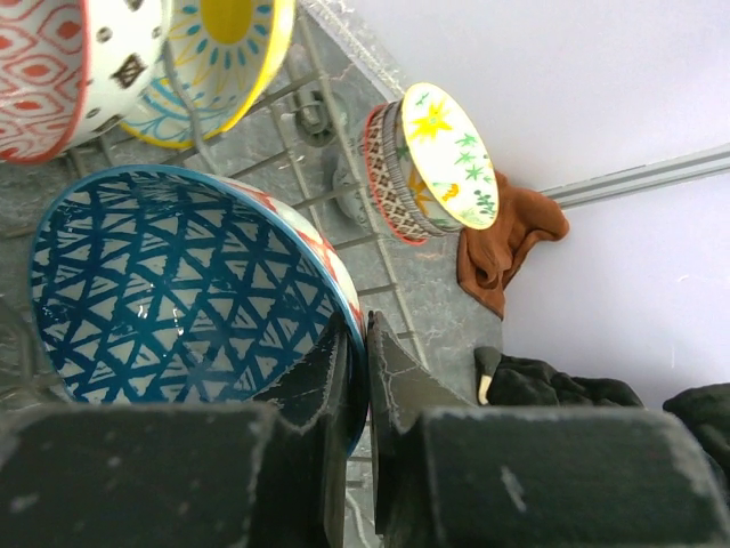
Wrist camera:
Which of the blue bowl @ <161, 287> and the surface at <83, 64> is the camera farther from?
the blue bowl @ <161, 287>

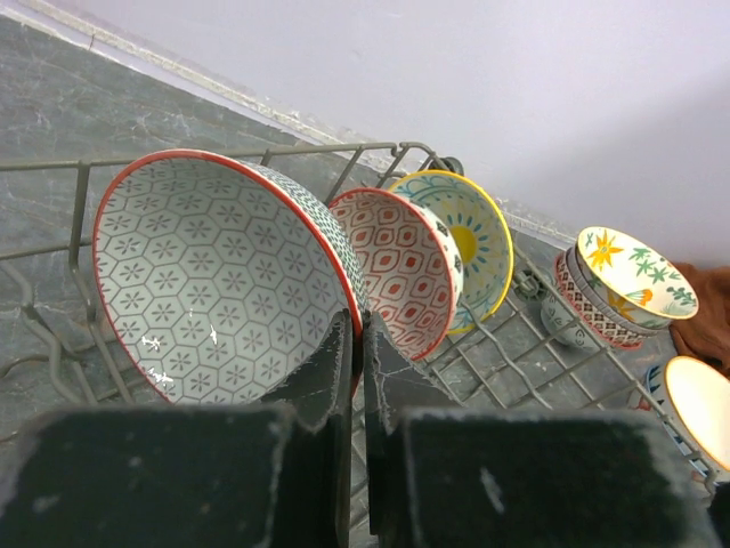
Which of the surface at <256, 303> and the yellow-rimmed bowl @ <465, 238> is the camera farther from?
the yellow-rimmed bowl @ <465, 238>

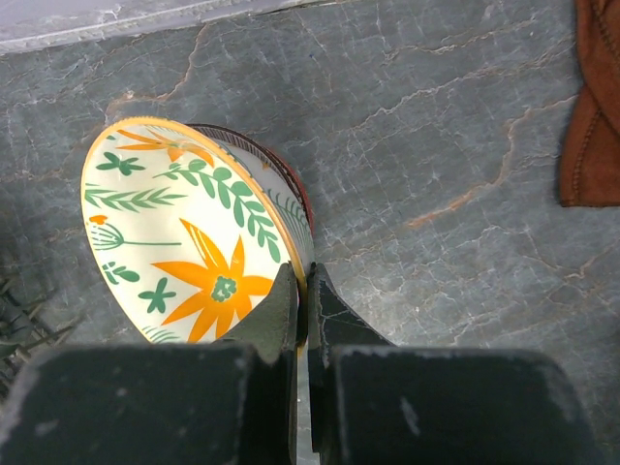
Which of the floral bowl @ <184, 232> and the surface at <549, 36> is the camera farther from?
the surface at <549, 36>

